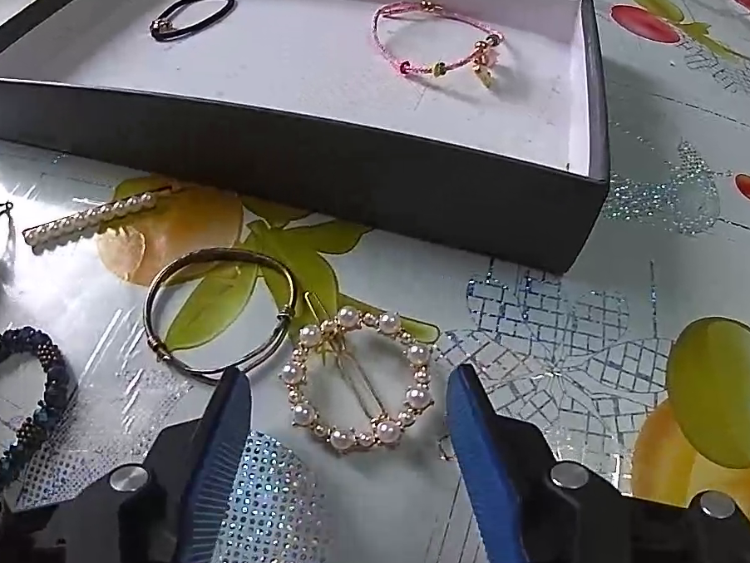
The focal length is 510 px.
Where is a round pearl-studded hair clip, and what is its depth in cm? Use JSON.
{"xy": [384, 429], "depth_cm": 12.3}
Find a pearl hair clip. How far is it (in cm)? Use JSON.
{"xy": [66, 226], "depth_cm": 17.3}
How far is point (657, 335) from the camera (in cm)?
14.1
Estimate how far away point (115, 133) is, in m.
0.18
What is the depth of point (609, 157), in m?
0.13
